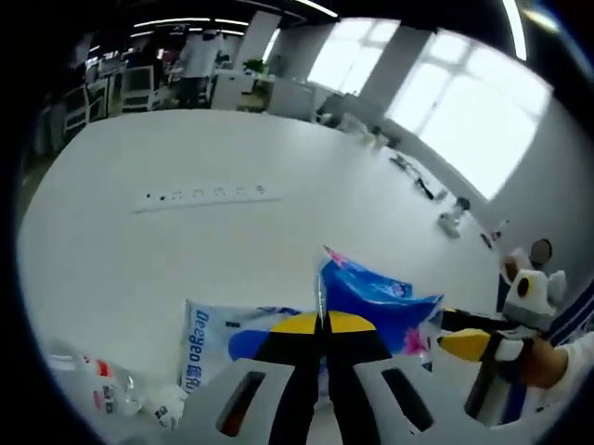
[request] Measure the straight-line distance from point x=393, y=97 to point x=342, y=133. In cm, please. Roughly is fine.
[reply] About 181 cm.
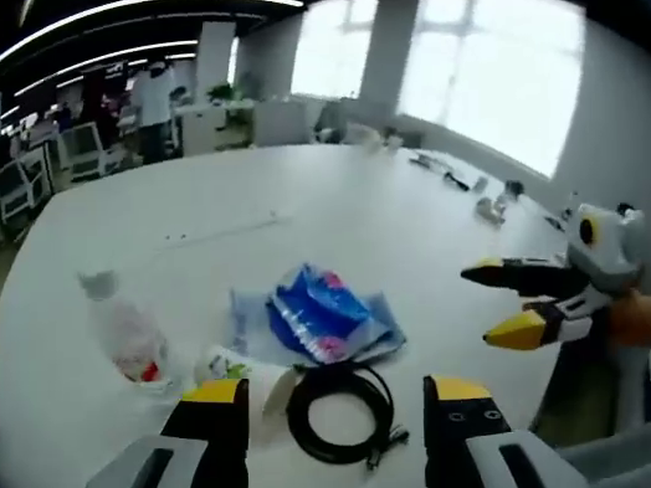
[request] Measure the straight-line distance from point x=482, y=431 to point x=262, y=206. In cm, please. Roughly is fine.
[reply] About 58 cm.
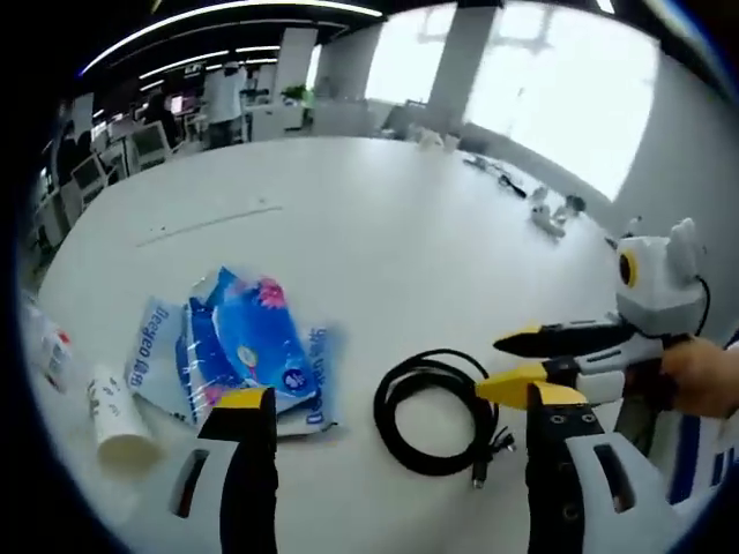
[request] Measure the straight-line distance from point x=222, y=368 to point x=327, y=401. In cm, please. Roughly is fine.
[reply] About 9 cm.
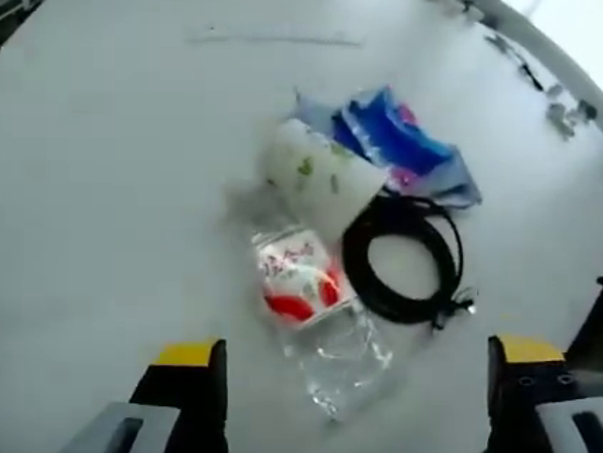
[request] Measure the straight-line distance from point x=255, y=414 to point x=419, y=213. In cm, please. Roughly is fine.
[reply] About 23 cm.
